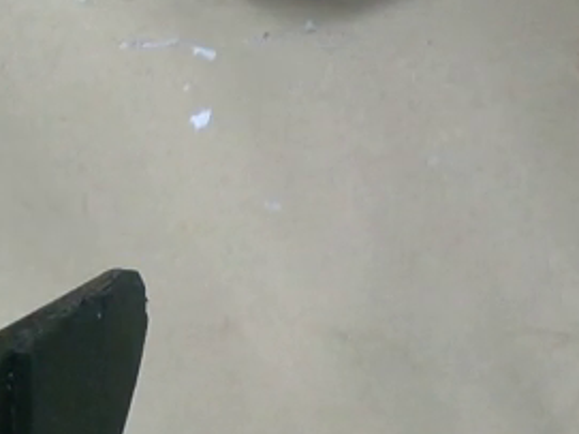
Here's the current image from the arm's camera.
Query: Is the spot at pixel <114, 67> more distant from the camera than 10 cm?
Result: yes
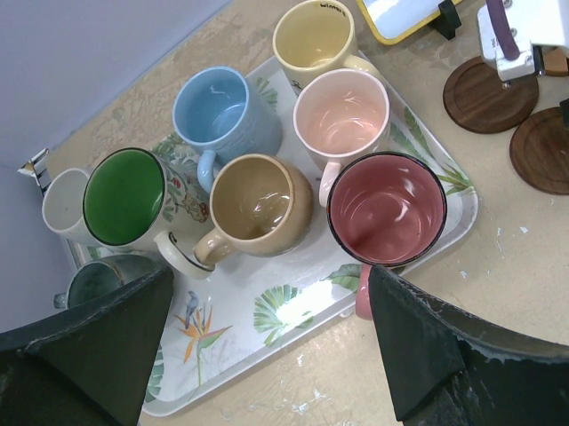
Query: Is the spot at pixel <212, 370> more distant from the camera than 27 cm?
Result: yes
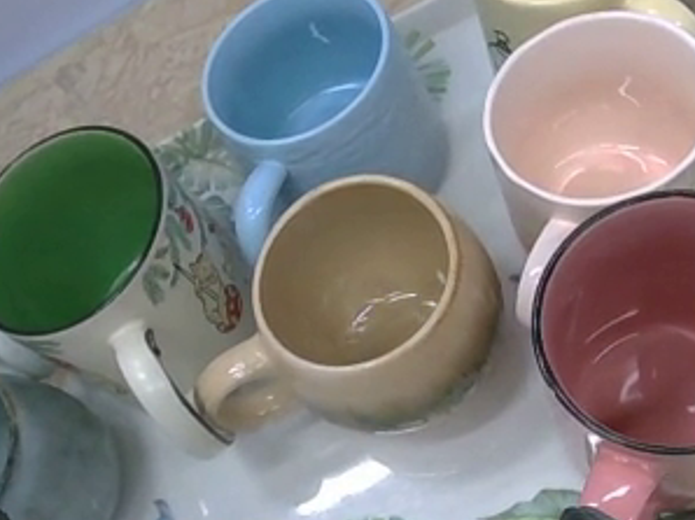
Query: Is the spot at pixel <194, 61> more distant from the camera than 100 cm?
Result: no
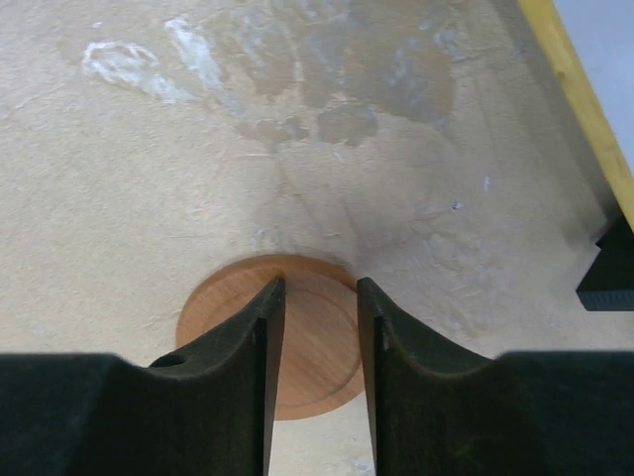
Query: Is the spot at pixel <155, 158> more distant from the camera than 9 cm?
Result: yes
